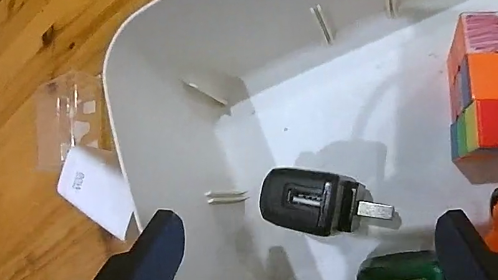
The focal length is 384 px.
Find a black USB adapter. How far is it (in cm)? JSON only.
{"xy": [312, 203], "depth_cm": 13.3}
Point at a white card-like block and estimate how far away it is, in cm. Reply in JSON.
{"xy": [94, 196], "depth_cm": 16.4}
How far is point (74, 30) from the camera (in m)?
0.26
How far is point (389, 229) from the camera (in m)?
0.18
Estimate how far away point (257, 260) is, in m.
0.18
